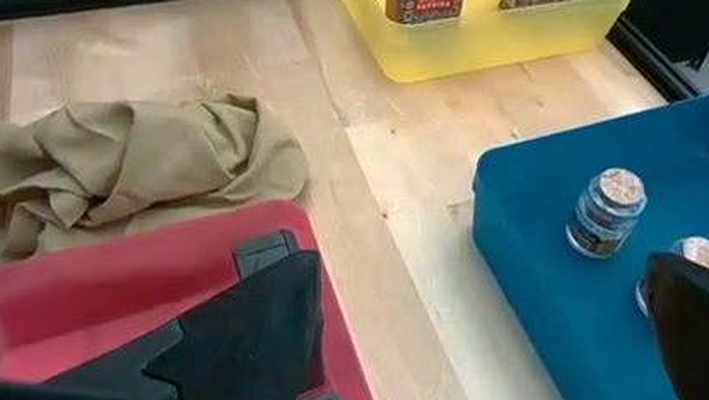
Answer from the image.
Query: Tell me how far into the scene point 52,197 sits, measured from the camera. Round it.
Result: about 0.32 meters
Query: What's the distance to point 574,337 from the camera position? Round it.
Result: about 0.28 meters
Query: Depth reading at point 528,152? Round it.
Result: about 0.36 meters
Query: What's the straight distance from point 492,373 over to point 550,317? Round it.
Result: about 0.05 meters
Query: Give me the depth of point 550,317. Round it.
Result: about 0.30 meters
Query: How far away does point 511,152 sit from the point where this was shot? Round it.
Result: about 0.35 meters
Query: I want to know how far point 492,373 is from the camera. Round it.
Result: about 0.33 meters
